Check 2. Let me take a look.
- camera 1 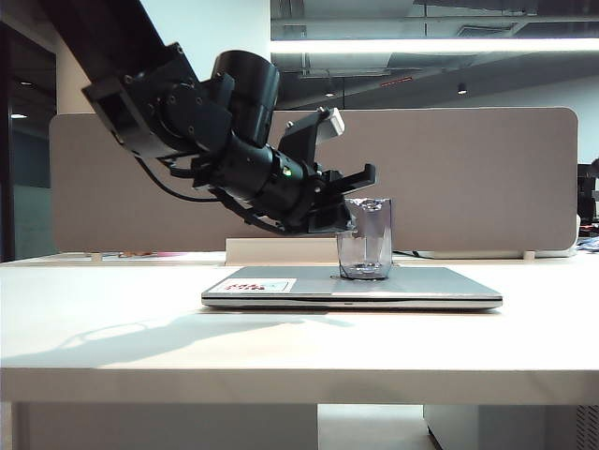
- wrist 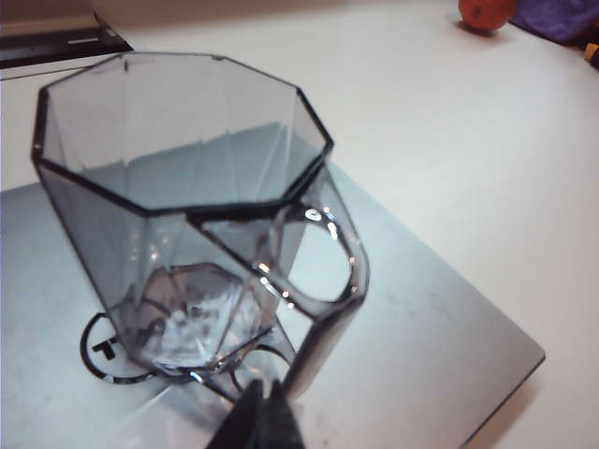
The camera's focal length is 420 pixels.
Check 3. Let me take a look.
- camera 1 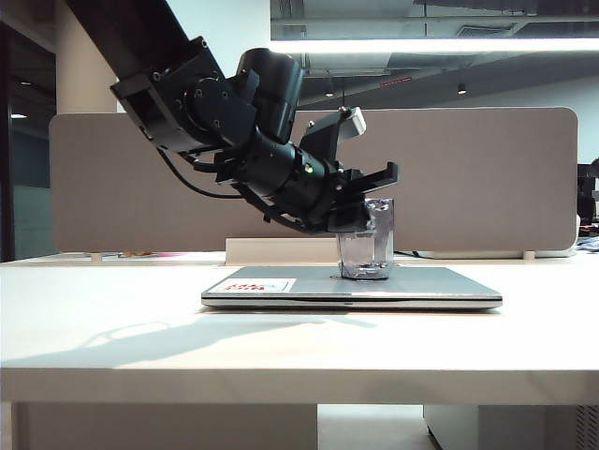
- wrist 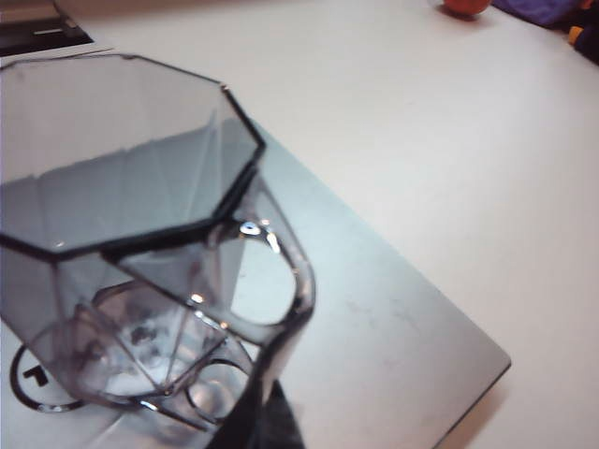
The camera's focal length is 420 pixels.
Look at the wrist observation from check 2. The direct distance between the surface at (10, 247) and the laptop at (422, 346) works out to 20 cm.
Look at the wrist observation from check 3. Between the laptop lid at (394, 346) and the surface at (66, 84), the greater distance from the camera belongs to the laptop lid at (394, 346).
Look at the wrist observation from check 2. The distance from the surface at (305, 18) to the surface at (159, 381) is 49 cm.
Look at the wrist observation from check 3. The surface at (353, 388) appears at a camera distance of 18 cm.
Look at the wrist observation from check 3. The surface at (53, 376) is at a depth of 16 cm.
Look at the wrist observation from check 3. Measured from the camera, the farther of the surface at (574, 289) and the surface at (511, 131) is the surface at (511, 131).
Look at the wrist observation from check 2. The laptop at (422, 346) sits 20 cm from the camera.
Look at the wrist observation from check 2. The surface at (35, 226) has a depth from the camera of 21 cm.
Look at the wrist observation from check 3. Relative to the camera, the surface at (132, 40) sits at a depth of 39 cm.
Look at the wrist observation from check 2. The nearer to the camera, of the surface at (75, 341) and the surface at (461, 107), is the surface at (75, 341).
